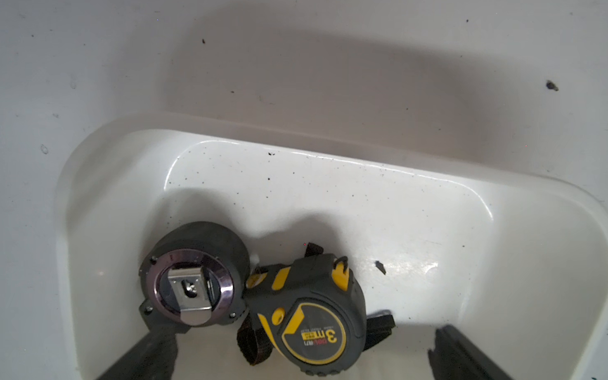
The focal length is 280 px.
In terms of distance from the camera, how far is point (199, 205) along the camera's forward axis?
178mm

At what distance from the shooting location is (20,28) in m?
0.155

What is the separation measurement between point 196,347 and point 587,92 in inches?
11.47

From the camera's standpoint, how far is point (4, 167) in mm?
177

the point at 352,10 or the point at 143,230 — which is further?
the point at 143,230

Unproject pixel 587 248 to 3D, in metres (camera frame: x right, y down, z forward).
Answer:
(0.132, 0.025, 0.129)

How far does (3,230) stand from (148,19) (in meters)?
0.168

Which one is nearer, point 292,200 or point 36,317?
point 292,200

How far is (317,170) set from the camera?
171 millimetres

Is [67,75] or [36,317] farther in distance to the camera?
[36,317]

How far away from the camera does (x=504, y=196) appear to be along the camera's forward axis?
0.175 metres

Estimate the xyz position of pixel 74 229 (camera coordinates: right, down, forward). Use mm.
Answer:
(-101, 16, 123)

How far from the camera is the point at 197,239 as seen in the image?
0.509 ft

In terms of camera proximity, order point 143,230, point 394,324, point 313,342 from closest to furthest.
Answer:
point 313,342, point 143,230, point 394,324

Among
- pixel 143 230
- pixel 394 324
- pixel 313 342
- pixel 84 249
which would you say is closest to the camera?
pixel 84 249

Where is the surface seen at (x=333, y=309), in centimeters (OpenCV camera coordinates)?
(1.5, 5.8, 14.7)

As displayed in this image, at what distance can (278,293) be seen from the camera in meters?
0.151

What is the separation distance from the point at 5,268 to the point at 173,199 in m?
0.137

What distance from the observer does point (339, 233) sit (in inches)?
7.18

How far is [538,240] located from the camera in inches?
6.03

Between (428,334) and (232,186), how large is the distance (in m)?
0.170

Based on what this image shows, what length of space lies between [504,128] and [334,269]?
12.8cm

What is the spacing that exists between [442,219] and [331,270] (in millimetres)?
82
